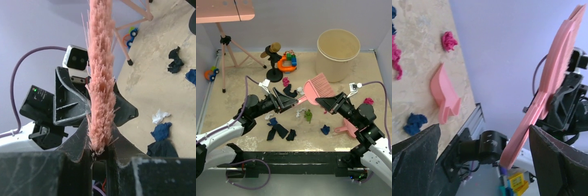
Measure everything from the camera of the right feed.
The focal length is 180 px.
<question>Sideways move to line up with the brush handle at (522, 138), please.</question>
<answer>3.3 cm right</answer>
